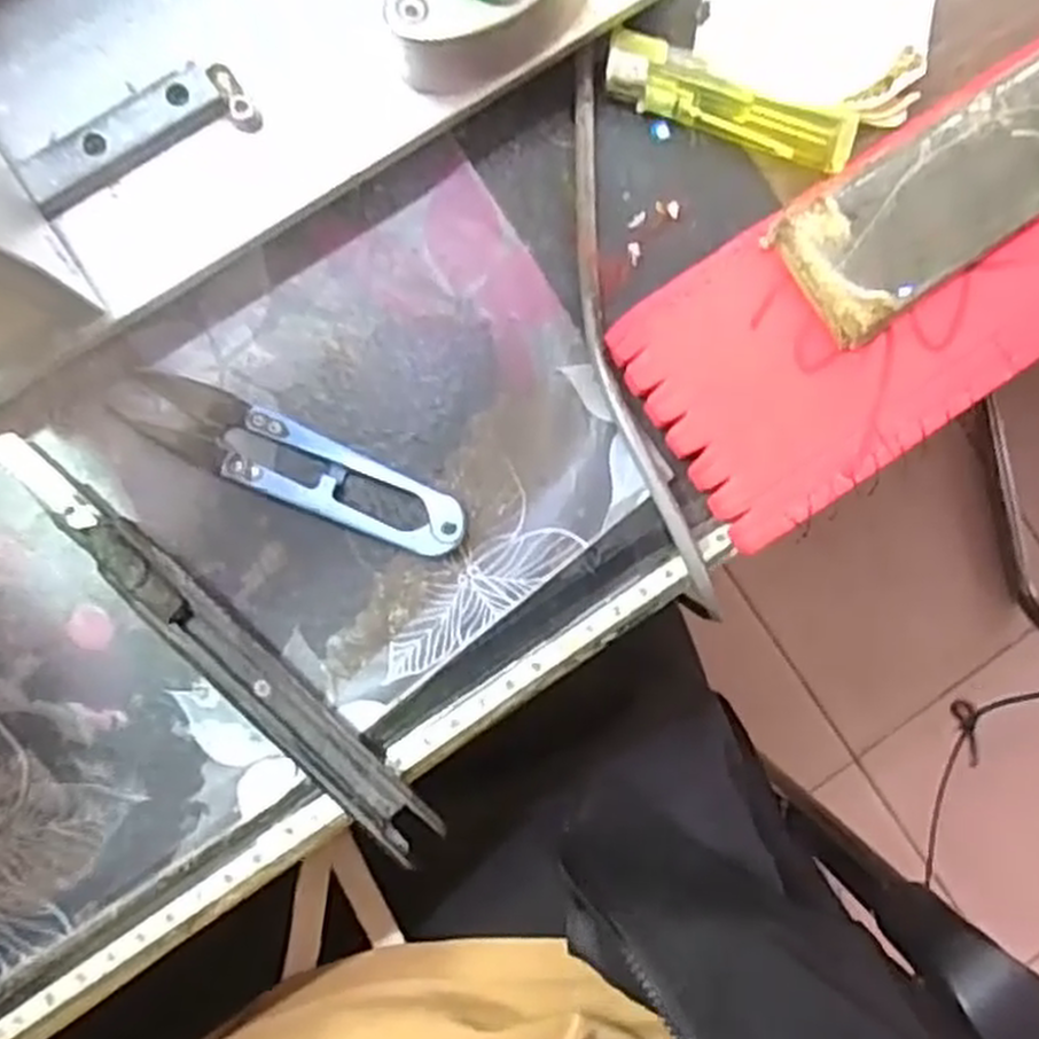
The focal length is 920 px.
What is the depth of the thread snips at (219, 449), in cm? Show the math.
Edge pixels: (116, 389), (465, 539)
Real span ~ 11.1 cm
Span in the image = sqrt((465 - 116)**2 + (539 - 389)**2) = 380 px
Depth = focal length * real span / span in the image = 920 * 11.1 / 380 = 26.9 cm
